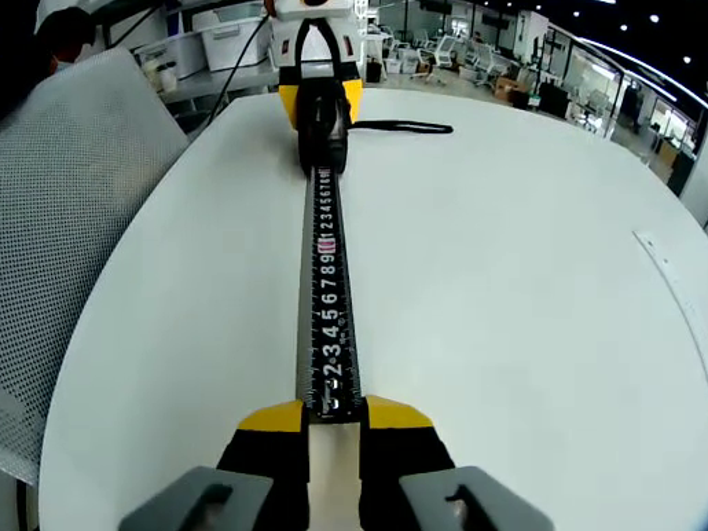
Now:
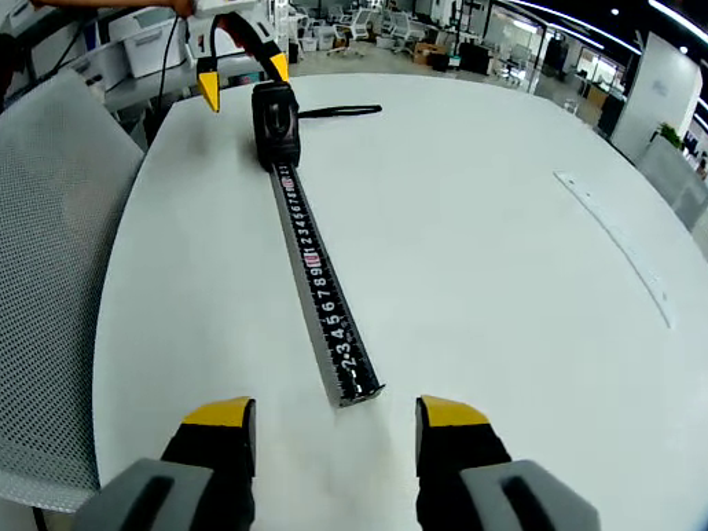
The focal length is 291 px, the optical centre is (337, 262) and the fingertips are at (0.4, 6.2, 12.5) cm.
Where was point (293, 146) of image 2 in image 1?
[337, 147]
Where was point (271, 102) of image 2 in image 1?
[316, 94]
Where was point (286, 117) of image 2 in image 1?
[331, 113]
